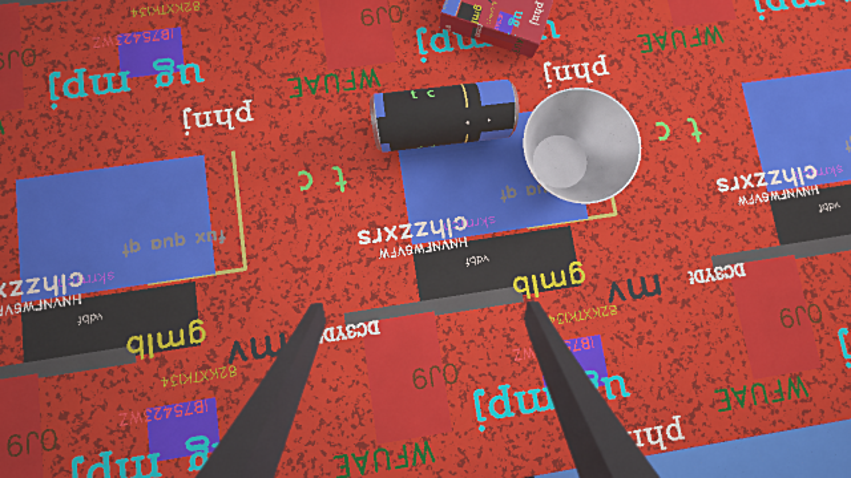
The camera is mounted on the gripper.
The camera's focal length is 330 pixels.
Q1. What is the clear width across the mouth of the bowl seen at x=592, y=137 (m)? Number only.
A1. 0.10

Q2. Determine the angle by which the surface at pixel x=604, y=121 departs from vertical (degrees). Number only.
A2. 27

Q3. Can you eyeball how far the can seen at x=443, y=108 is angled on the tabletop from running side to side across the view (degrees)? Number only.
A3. 7

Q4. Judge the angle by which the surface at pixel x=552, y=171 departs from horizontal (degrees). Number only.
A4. 0

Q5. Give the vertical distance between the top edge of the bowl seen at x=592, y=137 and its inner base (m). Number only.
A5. 0.05

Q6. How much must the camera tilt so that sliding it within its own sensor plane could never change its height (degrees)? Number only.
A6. 5

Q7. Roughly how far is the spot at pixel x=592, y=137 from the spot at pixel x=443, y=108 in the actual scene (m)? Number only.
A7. 0.16

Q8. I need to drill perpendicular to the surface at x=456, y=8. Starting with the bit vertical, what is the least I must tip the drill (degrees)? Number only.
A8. 1

